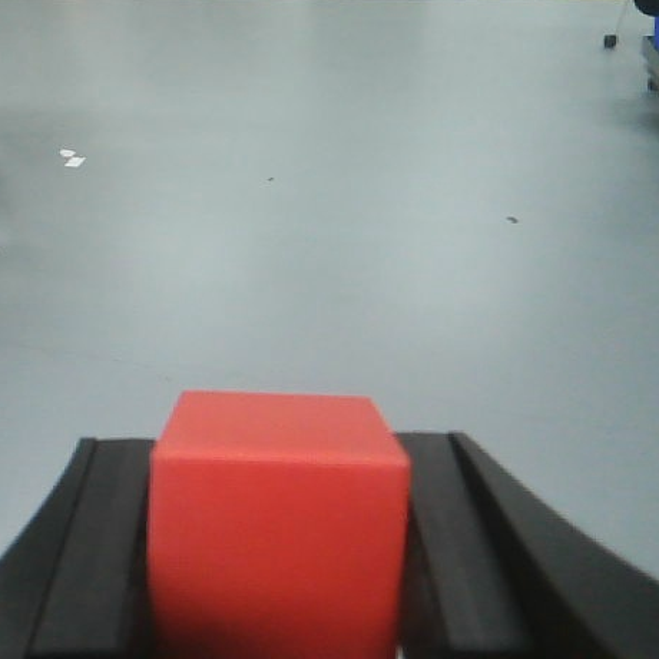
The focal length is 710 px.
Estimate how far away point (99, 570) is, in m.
0.084
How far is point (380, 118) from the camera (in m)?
2.465
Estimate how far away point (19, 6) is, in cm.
396.1
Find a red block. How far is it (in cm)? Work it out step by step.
Location: (275, 550)
Endpoints: (149, 525), (406, 525)
Apparent size = 406 - 149 = 257 px
Actual size ~ 3.1 cm
Depth = focal length * actual size / apparent size = 710 * 3.1 / 257 = 8.6 cm
